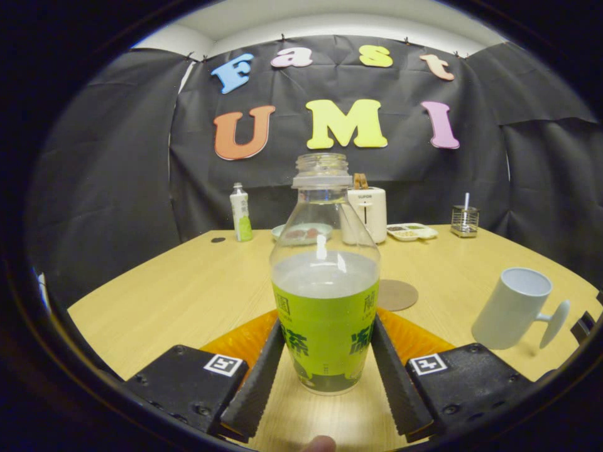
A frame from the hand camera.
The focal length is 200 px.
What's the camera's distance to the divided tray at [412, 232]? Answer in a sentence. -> That's 56.2 cm.
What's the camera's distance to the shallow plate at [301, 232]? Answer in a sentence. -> That's 10.6 cm.
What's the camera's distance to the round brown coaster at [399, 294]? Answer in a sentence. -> That's 27.1 cm.
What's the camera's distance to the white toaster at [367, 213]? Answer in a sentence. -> That's 50.8 cm.
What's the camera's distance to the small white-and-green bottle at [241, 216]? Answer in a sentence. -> That's 64.5 cm.
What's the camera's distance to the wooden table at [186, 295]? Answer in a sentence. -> That's 31.1 cm.
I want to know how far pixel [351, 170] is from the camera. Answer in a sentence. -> I'd estimate 76.8 cm.
